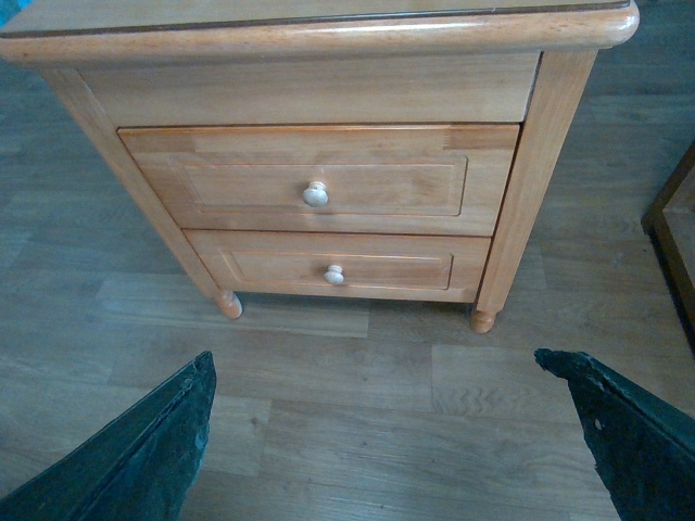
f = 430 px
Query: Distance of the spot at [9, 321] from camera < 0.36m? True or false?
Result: false
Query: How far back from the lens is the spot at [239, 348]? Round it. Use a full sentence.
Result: From the viewpoint of this photo, the spot at [239, 348] is 0.72m away.
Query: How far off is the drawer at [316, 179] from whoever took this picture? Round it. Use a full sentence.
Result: Looking through the camera, the drawer at [316, 179] is about 0.42m away.
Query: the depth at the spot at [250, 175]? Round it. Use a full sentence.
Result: The camera is separated from the spot at [250, 175] by 0.43m.
